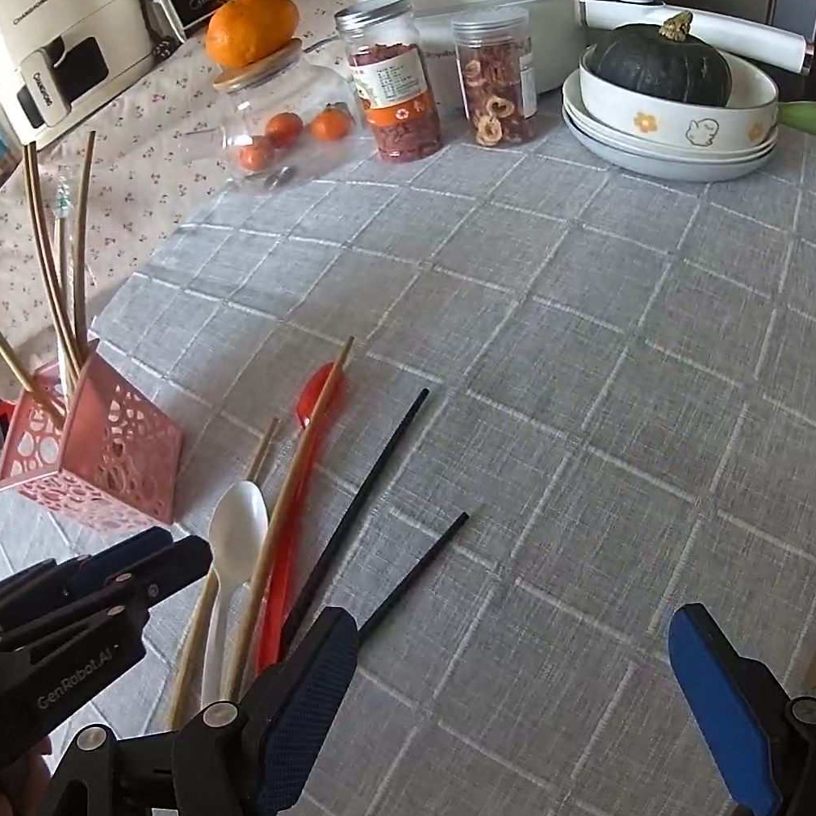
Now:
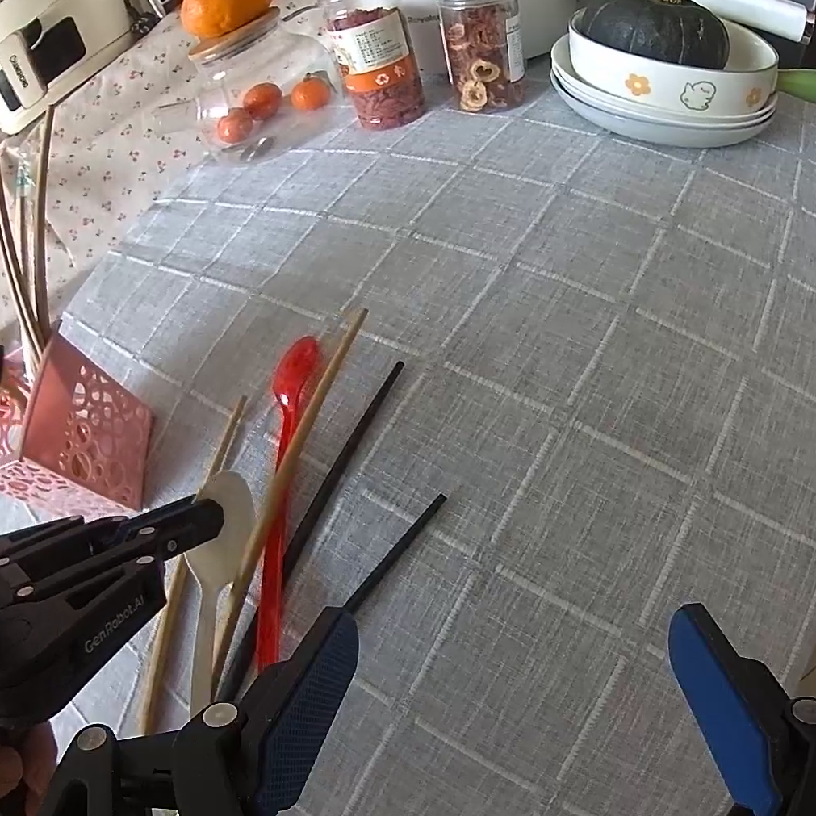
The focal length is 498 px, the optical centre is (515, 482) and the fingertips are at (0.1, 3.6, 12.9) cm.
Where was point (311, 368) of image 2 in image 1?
[336, 393]
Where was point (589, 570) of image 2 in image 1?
[602, 582]
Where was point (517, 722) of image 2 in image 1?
[534, 724]
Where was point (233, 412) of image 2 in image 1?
[264, 433]
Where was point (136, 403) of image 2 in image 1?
[168, 422]
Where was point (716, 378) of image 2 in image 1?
[719, 405]
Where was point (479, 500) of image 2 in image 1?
[499, 518]
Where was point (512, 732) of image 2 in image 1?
[529, 733]
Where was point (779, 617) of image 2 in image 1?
[779, 625]
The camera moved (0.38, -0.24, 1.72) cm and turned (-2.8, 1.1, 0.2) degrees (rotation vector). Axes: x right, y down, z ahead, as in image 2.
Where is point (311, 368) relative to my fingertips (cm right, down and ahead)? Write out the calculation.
Match in image 1: (336, 393)
Lens distortion: too large to triangulate
Depth ≈ 24.0 cm
Right of the camera ≈ -10.7 cm
Down from the camera ≈ -5.9 cm
From the fingertips = (right, down, depth) − fingertips = (-10.7, -5.9, 24.0) − (0.1, 3.6, 12.9) = (-10.8, -9.5, 11.1) cm
Between the fingers? no
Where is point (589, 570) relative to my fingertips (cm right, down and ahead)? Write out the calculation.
Match in image 1: (602, 582)
Lens distortion: too large to triangulate
Depth ≈ 19.9 cm
Right of the camera = (x − centre x) × depth ÷ focal length = (589 − 515) × 19.9 ÷ 498 = 3.0 cm
Down from the camera = (y − centre y) × depth ÷ focal length = (570 − 482) × 19.9 ÷ 498 = 3.5 cm
From the fingertips = (right, down, depth) − fingertips = (3.0, 3.5, 19.9) − (0.1, 3.6, 12.9) = (2.9, -0.1, 7.0) cm
Between the fingers? no
